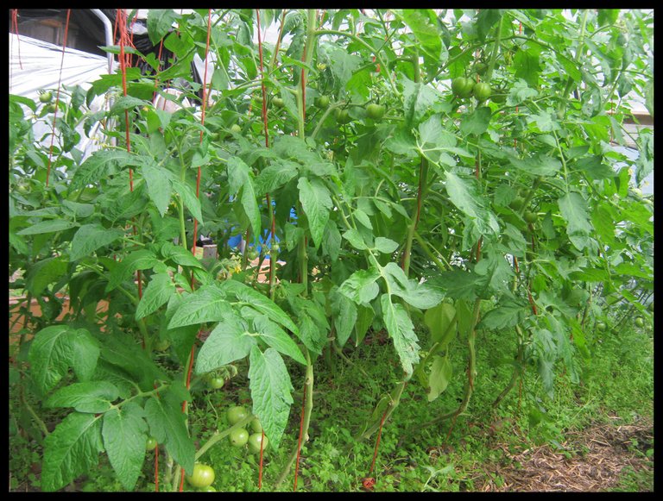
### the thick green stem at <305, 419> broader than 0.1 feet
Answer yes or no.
no

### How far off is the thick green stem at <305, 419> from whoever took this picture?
5.7 feet

